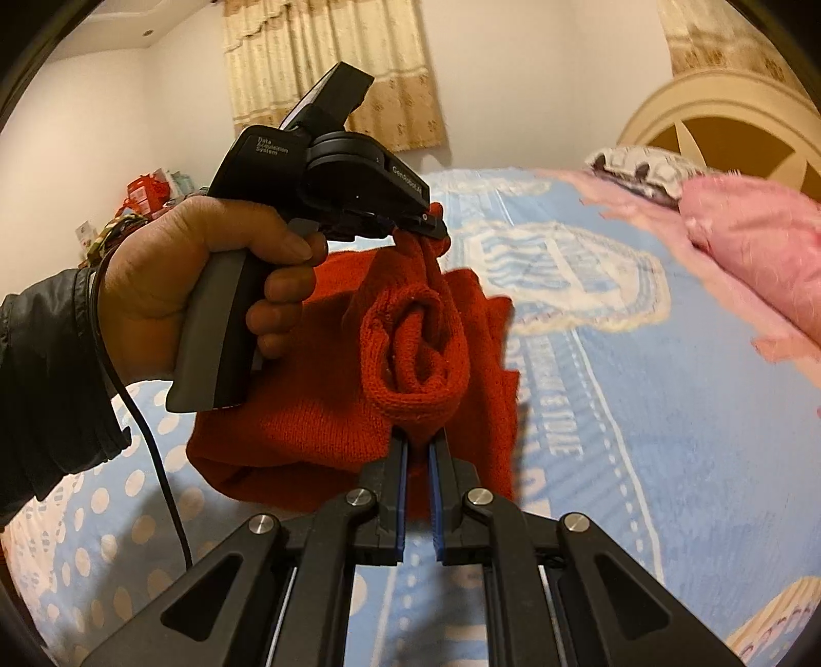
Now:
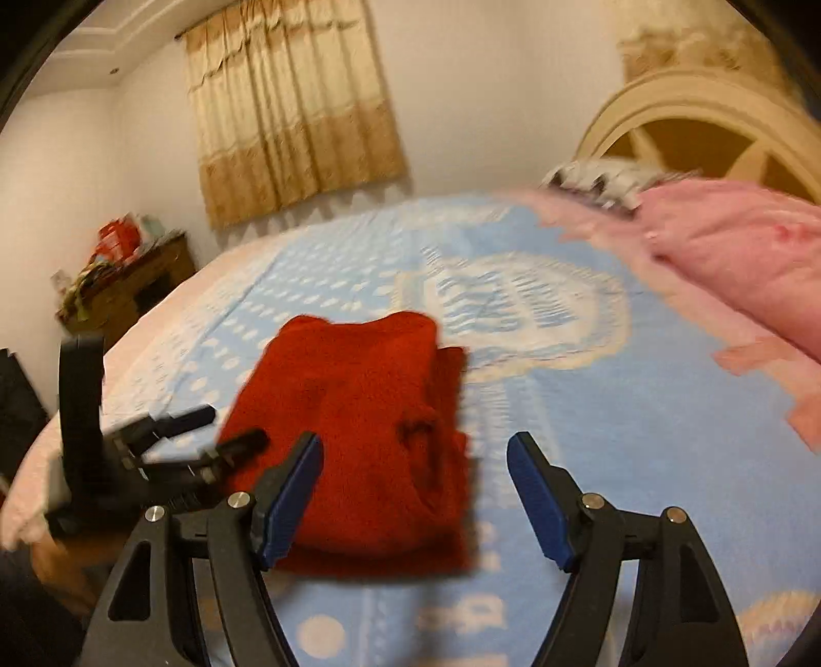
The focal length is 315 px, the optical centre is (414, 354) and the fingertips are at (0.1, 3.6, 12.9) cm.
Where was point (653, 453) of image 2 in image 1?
[694, 420]
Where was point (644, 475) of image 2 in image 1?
[686, 438]
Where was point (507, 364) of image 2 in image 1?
[553, 319]
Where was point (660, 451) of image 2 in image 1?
[700, 420]
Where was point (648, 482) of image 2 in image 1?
[690, 445]
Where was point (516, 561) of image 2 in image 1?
[565, 507]
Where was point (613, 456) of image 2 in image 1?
[657, 416]
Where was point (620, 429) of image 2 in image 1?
[663, 393]
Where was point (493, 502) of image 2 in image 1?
[541, 448]
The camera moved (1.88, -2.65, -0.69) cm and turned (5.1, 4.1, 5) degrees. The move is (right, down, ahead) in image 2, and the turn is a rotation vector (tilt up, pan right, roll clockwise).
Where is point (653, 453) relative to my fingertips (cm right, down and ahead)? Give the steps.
Same point in image 1: (694, 420)
Lens distortion: too large to triangulate
Estimated depth ≈ 15.6 cm
Right of the camera ≈ 15.8 cm
Down from the camera ≈ 6.6 cm
From the fingertips = (right, down, depth) − fingertips = (15.8, 6.6, 15.6) − (0.1, 3.6, 12.9) = (15.7, 3.0, 2.7) cm
If I closed now, would that point be between the fingertips? no
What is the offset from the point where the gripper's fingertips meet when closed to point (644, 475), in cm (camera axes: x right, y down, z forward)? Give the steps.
Same point in image 1: (686, 438)
Lens distortion: too large to triangulate
Estimated depth ≈ 14.5 cm
Right of the camera ≈ 14.2 cm
Down from the camera ≈ 7.5 cm
From the fingertips = (right, down, depth) − fingertips = (14.2, 7.5, 14.5) − (0.1, 3.6, 12.9) = (14.1, 3.9, 1.6) cm
If I closed now, would that point be between the fingertips? no
